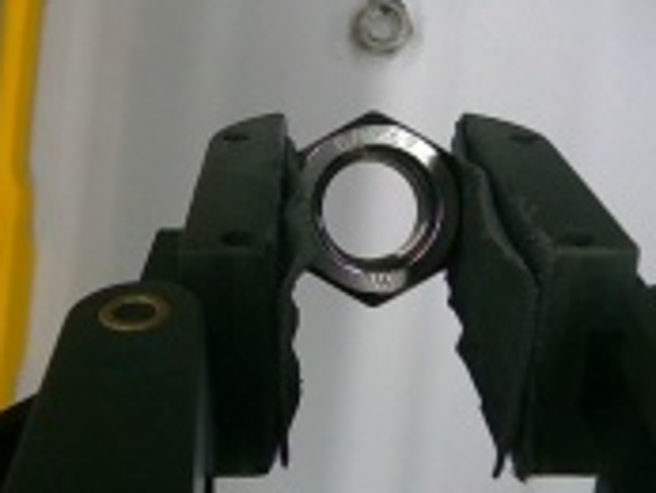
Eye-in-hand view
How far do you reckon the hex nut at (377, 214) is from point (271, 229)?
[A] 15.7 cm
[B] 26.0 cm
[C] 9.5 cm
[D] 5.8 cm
B
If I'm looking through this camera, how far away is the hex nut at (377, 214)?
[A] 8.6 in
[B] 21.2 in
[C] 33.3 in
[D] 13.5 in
D
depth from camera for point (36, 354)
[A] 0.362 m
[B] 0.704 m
A
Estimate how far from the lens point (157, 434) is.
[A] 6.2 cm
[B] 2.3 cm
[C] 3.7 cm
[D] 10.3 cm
A
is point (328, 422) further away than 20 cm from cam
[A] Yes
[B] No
A
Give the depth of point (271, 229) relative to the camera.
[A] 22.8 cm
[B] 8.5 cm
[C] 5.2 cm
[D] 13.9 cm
B
